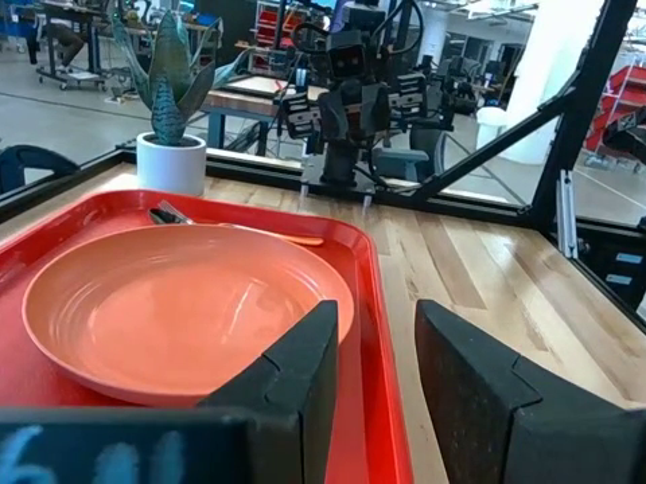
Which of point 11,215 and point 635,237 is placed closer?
point 11,215

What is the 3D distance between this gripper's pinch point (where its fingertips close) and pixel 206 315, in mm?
305

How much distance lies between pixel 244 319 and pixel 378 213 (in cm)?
38.5

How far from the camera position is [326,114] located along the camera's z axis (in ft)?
1.808

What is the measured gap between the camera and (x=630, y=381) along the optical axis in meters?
0.386

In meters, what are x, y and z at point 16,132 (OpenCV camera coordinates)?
(-2.317, -0.831, 3.386)

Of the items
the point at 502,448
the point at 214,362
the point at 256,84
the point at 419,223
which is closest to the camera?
the point at 502,448

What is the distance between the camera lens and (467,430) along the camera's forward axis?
0.240 feet

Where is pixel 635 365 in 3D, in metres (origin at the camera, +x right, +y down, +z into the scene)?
(0.310, 0.122, 0.413)

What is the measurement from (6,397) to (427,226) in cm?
56.3

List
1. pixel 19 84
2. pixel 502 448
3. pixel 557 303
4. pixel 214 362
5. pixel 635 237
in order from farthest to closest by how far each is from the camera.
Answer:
1. pixel 19 84
2. pixel 635 237
3. pixel 557 303
4. pixel 214 362
5. pixel 502 448

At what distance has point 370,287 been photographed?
0.443 meters

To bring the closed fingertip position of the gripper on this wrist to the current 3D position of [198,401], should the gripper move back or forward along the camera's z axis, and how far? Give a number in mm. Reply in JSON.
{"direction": "forward", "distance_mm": 158}

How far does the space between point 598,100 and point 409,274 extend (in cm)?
45.3

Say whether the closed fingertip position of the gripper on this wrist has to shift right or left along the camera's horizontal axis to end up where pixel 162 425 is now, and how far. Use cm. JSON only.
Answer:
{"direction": "left", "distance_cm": 2.8}

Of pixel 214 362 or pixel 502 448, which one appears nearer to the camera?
pixel 502 448

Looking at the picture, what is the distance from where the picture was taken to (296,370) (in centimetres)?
6.9

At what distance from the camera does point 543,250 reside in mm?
672

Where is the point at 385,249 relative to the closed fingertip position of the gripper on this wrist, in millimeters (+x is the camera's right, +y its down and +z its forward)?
(69, -10, 473)

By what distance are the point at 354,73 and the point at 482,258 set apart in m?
0.304

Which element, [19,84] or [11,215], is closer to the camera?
[11,215]

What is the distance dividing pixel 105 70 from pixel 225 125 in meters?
3.962

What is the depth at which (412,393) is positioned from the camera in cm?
33.5

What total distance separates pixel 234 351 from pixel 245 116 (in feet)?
4.948

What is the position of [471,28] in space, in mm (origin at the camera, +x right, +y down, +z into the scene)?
(1494, -2142, 4305)

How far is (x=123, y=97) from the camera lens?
479.2 cm

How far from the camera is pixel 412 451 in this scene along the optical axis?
0.285 meters
